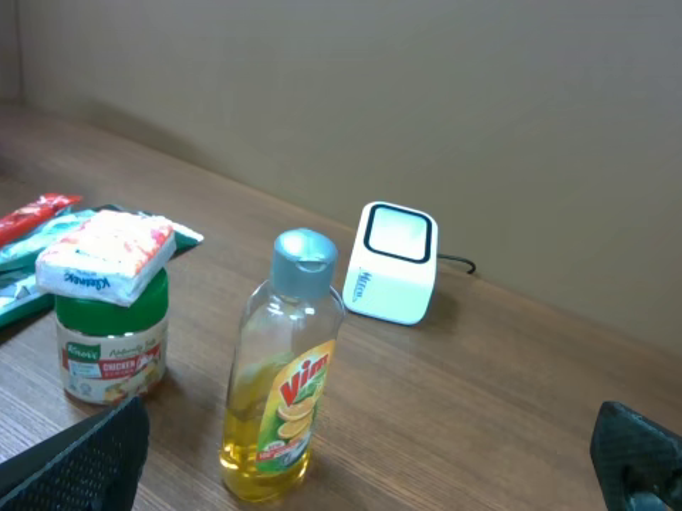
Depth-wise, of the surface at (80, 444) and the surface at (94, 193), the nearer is the surface at (80, 444).
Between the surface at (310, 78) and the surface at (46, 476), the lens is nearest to the surface at (46, 476).
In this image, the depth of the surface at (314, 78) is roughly 647 mm.
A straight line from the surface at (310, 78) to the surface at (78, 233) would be 443 mm long.
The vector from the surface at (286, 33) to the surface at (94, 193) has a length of 335 mm.
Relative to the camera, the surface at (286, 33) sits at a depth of 645 mm.
